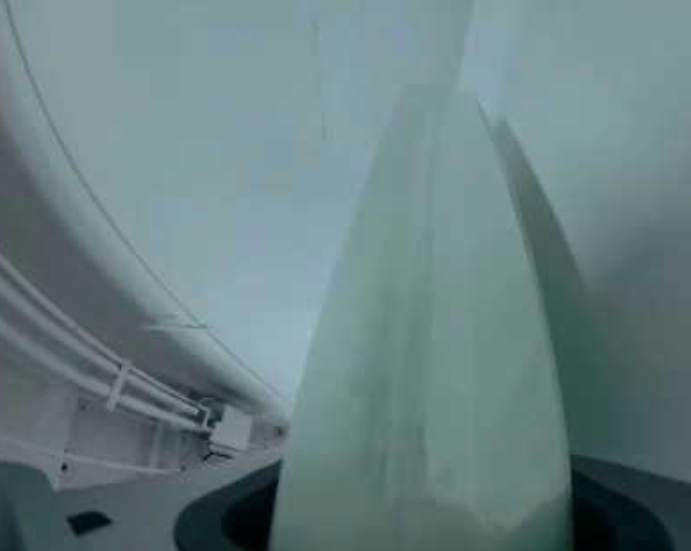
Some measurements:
- Tell me the distance from the viewpoint to pixel (172,337). Tell me briefly.
- Around 205.9 centimetres.
- Can you tell how much farther the camera is from pixel (247,263) than from pixel (325,172)? Tell me briefly.
- Something like 39.0 centimetres.
- what is distance of pixel (247,214) to the camera
Tell me briefly.
- 97.1 centimetres or so.
- From the camera, how far is pixel (340,195)? Tell me briefly.
- The camera is 85.4 centimetres from pixel (340,195).
- Estimate depth: pixel (324,271). Tell me briefly.
- Its depth is about 116.1 centimetres.
- How far away from the viewer does pixel (311,275) sit? Tell me briefly.
- 119.2 centimetres, roughly.
- distance pixel (324,271) and pixel (172,337)
Tell me briefly.
- Roughly 167.3 centimetres in a straight line.
